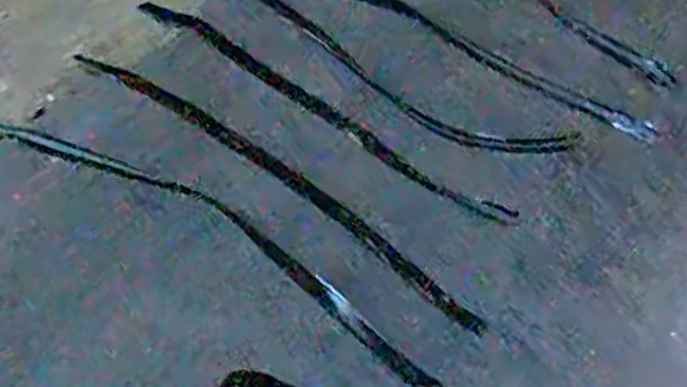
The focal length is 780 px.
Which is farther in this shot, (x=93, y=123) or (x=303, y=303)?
(x=93, y=123)

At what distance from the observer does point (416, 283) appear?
2.106 ft

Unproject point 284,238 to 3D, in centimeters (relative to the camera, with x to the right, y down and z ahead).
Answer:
(-5.0, 3.8, 66.1)

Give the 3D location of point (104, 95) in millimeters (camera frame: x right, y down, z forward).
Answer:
(-237, -97, 768)

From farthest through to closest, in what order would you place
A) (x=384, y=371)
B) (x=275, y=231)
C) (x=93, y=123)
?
(x=93, y=123), (x=275, y=231), (x=384, y=371)

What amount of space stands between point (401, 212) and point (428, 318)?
0.334 ft

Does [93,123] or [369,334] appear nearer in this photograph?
[369,334]

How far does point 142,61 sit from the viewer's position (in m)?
0.78

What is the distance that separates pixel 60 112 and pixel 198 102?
144 millimetres

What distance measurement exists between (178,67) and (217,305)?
0.25 meters

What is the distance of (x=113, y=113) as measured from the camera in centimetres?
75.0

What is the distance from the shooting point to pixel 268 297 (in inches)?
25.27

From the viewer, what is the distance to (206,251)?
25.95 inches

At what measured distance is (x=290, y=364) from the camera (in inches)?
23.76

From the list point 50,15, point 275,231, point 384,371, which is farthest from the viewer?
point 50,15

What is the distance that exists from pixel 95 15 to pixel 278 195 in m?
0.35

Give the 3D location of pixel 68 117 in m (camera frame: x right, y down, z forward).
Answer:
(-0.268, -0.073, 0.755)

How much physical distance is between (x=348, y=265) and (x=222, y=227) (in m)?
0.11

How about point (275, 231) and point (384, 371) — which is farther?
point (275, 231)

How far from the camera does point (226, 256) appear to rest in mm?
657

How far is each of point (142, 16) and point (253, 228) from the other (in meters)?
0.32

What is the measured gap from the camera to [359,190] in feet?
2.22

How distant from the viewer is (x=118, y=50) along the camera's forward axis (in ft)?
2.65
